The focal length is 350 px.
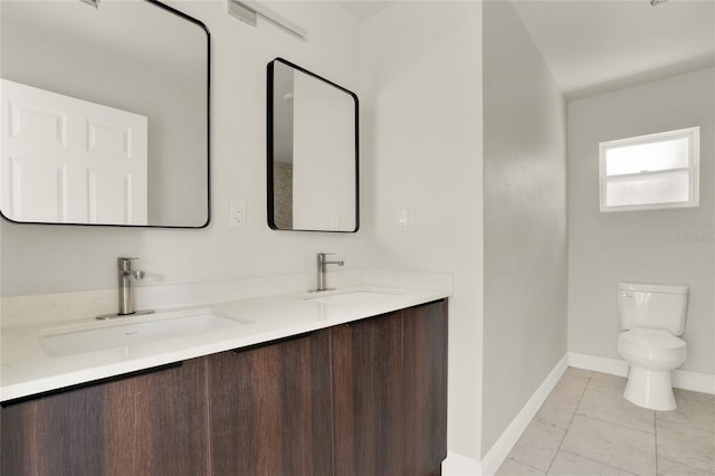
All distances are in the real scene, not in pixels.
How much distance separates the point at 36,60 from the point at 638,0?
287 cm

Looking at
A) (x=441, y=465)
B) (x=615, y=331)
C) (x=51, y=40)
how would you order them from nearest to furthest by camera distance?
(x=51, y=40)
(x=441, y=465)
(x=615, y=331)

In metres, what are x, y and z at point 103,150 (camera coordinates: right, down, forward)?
(-0.84, -0.29, 1.15)

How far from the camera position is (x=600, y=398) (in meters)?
2.63

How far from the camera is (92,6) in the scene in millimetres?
1151

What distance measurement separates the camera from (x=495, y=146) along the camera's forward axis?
181 centimetres

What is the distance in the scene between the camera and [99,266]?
3.78ft

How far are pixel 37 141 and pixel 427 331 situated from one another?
1.58 metres

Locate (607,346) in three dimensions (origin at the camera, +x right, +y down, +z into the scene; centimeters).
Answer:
(227, 99, 317)

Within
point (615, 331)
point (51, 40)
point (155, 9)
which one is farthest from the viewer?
point (615, 331)

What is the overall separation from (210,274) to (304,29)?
130 centimetres

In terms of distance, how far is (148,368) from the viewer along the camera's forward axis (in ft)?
2.47

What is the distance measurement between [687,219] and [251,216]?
3381 millimetres

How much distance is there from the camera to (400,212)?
6.56 ft

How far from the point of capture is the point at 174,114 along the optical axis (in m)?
1.33

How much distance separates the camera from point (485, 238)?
5.52ft

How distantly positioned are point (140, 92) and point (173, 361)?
100cm

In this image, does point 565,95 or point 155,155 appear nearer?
point 155,155

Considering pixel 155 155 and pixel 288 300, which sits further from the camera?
pixel 288 300

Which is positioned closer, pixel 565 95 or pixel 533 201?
pixel 533 201

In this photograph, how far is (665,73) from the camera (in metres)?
2.84

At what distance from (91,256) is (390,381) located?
1.17m

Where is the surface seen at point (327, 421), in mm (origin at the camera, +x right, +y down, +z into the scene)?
(-98, 607, 1150)
